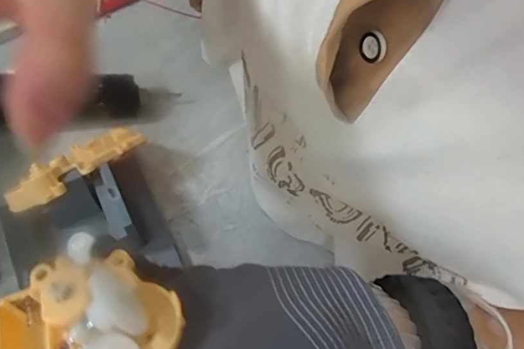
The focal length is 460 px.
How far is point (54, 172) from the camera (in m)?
0.30
